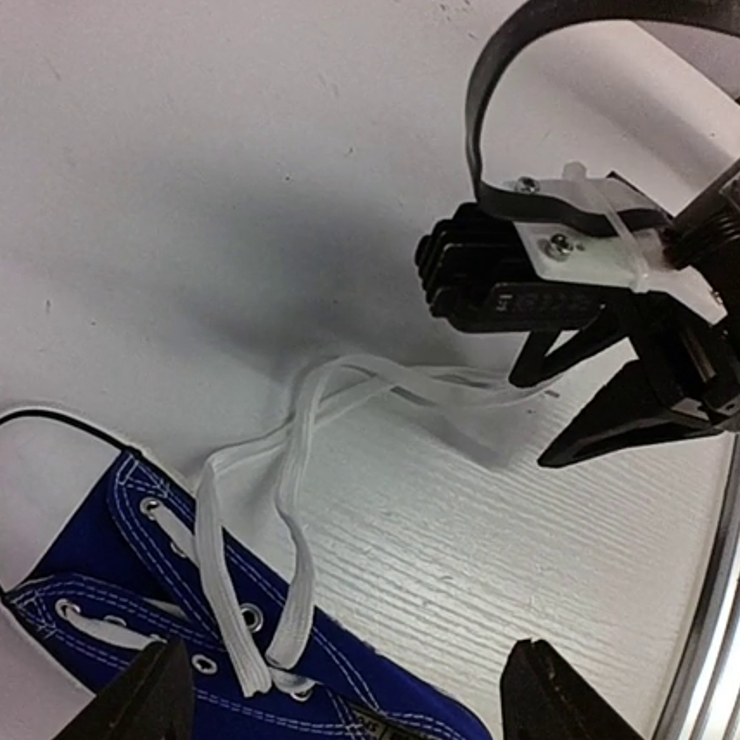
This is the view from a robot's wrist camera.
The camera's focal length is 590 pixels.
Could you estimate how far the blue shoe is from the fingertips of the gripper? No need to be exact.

~0.13 m

